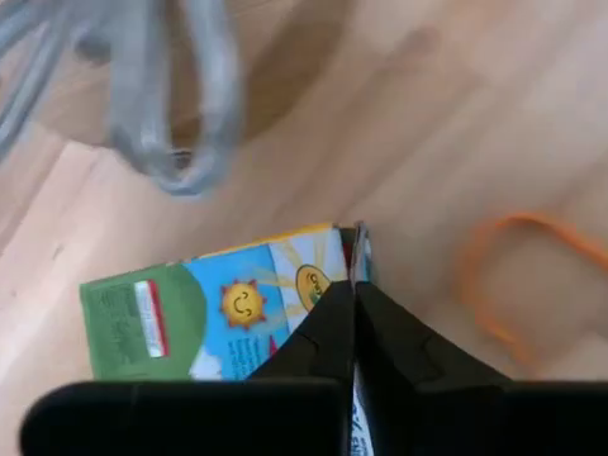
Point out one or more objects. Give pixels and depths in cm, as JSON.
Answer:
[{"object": "small green-yellow printed box", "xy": [218, 318], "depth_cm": 12.4}]

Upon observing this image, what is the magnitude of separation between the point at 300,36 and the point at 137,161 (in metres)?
0.071

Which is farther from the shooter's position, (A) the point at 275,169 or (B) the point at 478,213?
(A) the point at 275,169

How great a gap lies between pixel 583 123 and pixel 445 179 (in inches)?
1.52

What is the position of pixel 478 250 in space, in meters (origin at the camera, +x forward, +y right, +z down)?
(0.120, 0.052, 0.007)

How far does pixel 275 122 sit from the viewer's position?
0.144m

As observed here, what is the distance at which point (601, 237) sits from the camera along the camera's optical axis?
0.354ft

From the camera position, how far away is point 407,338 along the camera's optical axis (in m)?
0.072

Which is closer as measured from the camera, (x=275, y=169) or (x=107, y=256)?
(x=275, y=169)

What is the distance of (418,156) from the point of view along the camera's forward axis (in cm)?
12.6

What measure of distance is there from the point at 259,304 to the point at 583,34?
11.6cm

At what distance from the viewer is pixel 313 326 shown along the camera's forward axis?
0.078m

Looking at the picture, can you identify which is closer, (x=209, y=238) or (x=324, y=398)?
(x=324, y=398)

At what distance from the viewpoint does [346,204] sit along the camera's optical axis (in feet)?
0.444

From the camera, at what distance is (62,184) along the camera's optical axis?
0.609 ft

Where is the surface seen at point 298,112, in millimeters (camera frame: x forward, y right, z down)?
(141, -2, -40)

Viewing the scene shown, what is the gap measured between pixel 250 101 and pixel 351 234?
6.2cm

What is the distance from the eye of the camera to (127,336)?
136mm
